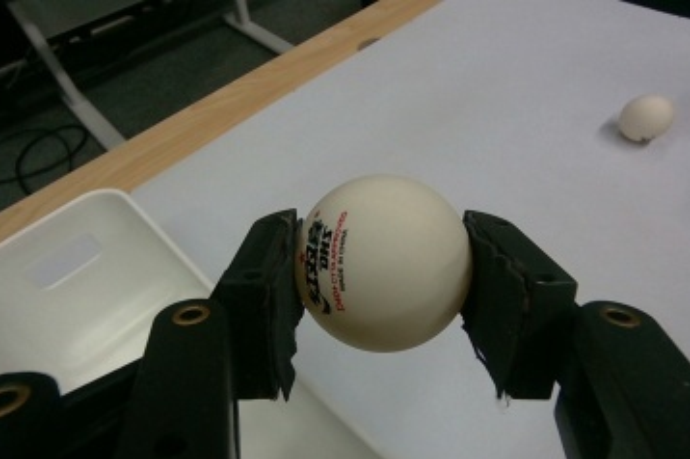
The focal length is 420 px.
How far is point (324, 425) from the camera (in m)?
0.244
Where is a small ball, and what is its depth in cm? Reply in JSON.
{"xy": [646, 116], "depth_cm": 35.1}
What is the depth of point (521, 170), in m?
0.363
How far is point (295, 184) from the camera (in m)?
0.369
